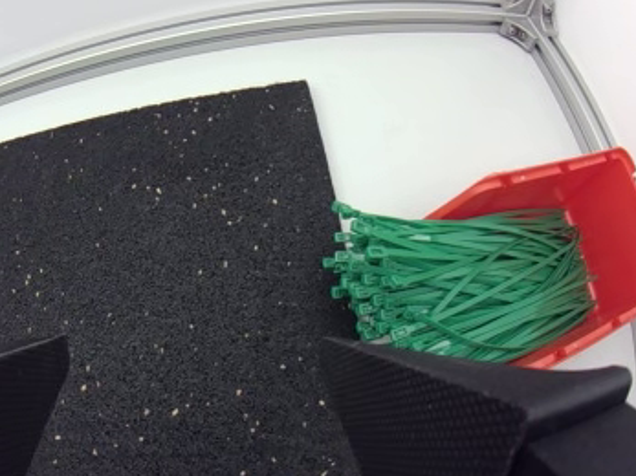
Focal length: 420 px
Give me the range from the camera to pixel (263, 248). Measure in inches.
14.9in
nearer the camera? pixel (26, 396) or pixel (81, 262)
Pixel (26, 396)
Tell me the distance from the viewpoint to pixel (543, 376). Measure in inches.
2.6in
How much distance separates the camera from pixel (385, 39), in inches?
19.5in
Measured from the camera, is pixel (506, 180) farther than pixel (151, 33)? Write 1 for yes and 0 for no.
0
